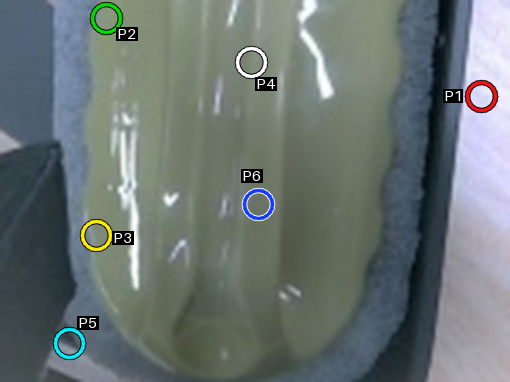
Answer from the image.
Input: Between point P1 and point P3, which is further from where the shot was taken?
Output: point P1
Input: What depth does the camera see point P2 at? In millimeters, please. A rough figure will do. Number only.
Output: 137
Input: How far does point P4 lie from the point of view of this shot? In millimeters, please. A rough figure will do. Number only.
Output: 128
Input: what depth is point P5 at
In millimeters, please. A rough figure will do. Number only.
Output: 191
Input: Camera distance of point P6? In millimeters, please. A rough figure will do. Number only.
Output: 129
